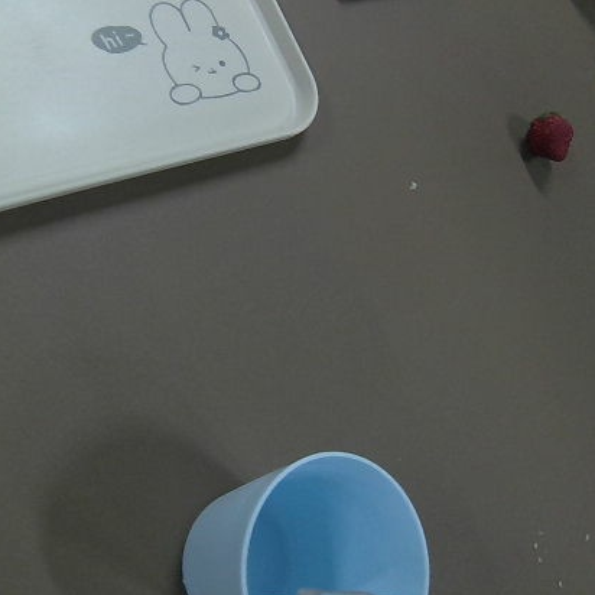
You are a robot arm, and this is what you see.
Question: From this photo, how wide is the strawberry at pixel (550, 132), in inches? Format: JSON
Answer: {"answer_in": 1.1}

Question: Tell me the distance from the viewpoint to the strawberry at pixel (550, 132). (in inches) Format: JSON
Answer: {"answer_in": 18.8}

